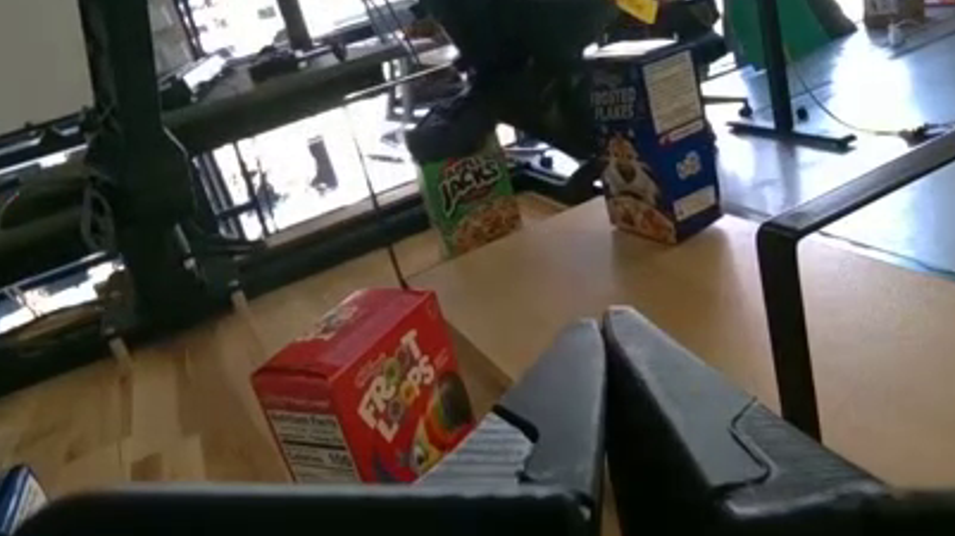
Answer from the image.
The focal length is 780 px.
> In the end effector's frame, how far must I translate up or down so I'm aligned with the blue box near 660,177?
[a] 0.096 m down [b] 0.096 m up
a
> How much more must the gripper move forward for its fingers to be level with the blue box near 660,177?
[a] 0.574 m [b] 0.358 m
b
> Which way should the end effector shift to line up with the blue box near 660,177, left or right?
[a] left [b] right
b
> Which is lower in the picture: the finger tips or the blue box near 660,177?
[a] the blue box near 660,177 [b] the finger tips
b
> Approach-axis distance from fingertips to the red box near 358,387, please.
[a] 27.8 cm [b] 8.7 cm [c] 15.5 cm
c
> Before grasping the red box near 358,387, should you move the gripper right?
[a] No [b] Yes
a
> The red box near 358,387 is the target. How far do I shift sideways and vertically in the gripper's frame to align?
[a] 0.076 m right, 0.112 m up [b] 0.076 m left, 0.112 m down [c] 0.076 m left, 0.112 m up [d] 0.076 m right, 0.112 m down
b
